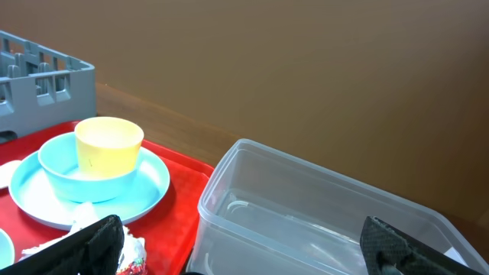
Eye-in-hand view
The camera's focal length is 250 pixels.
Q1. Is the statement 'the cup is to the right of the gripper, as the camera sees it' true or false?
1) true 2) false
A1. 2

Q2. Is the pixel column number of the plate located at [50, 209] higher than that of the image's centre column?
1) no 2) yes
A2. 1

Q3. To bring the cup and the gripper together by moving only the cup, which way should it go in the camera view: left or right?
1) left 2) right
A3. 2

